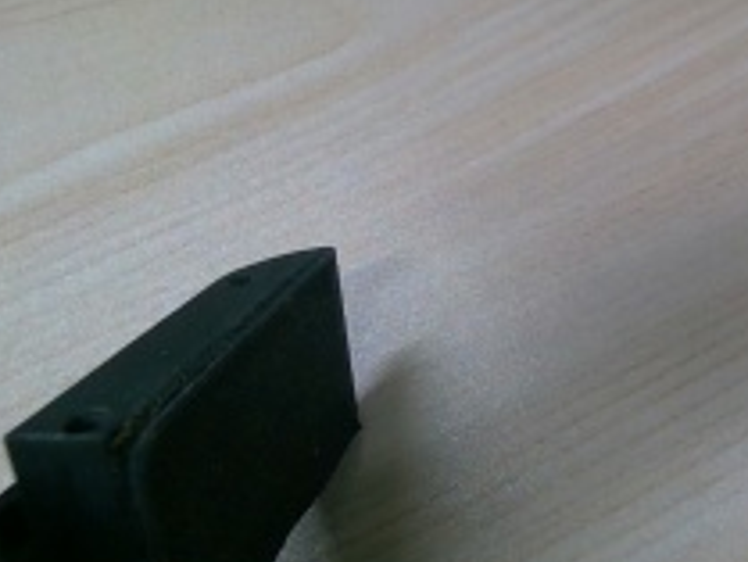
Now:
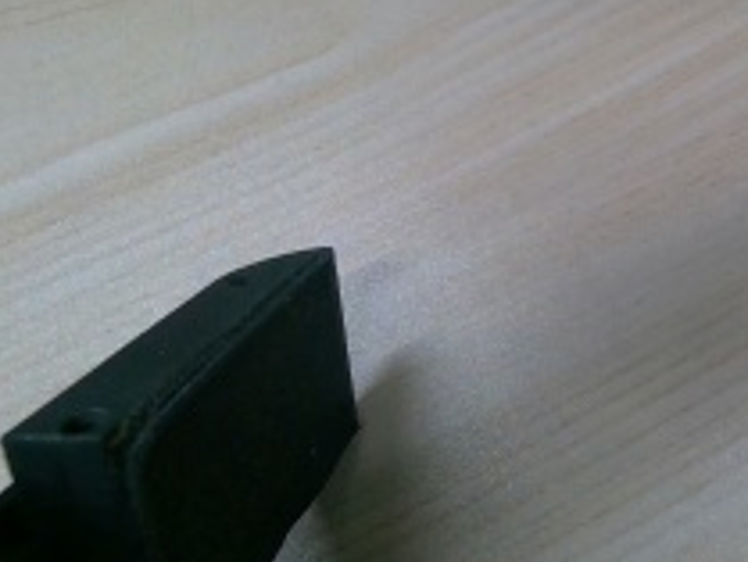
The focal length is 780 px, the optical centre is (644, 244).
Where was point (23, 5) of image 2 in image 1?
[35, 0]
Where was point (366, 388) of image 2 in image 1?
[369, 387]
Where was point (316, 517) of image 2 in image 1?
[324, 513]
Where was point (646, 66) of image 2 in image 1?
[655, 64]
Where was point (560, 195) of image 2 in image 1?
[569, 192]
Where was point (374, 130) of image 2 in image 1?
[384, 127]
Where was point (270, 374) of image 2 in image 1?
on the gripper
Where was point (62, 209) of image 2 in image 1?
[74, 203]
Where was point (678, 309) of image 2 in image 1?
[687, 307]
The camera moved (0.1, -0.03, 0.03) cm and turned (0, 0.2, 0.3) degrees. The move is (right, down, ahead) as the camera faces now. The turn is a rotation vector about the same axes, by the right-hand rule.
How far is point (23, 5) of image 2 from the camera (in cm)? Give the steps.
Match in image 1: (35, 0)
Lens distortion: too large to triangulate
Estimated depth: about 12.9 cm
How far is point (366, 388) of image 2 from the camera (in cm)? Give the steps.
Match in image 1: (369, 387)
Lens distortion: small
Without the rotation = (369, 387) rotated by (0, -0.2, -0.3) degrees = (367, 389)
Parallax in x = 367 - 366 = 1 px, too small to triangulate
Estimated depth: about 10.1 cm
